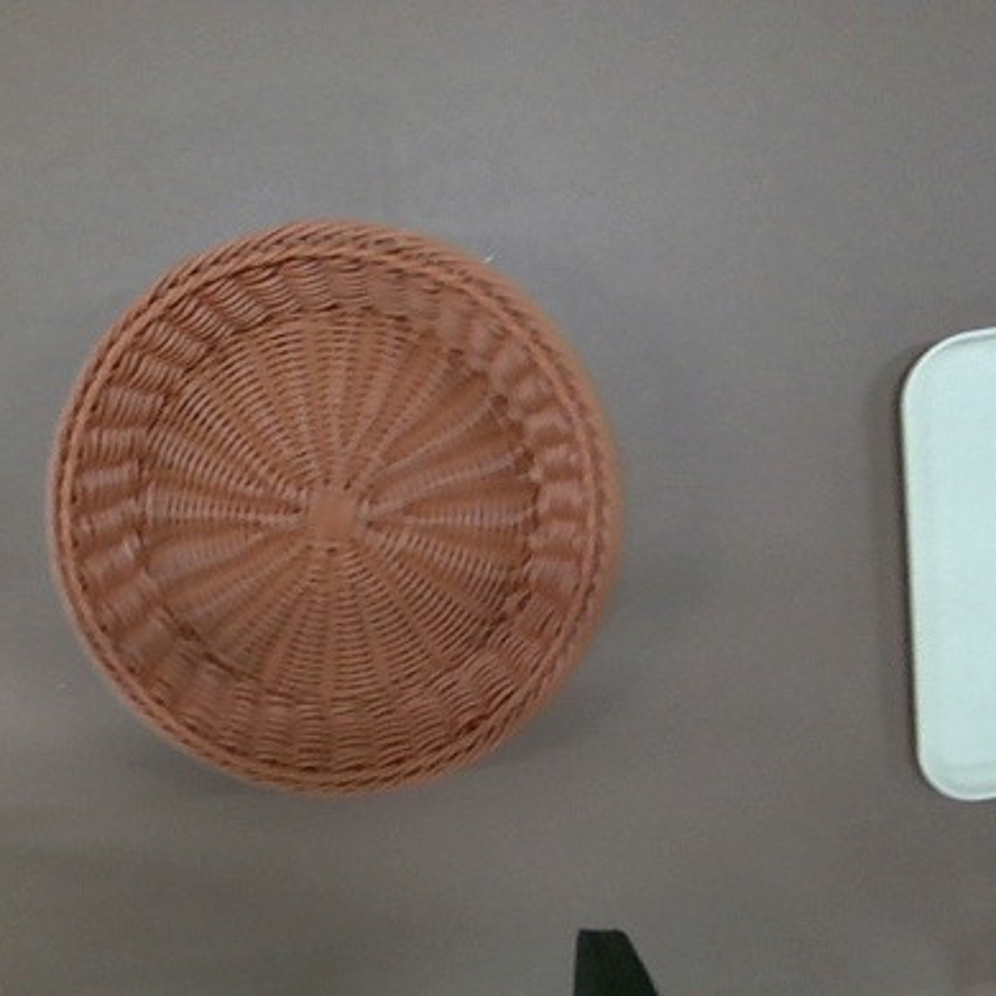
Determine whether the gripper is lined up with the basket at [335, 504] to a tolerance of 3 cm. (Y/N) N
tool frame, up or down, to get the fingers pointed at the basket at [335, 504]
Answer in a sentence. Go up.
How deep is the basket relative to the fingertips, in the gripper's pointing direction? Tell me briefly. 40.1 cm from the fingertips.
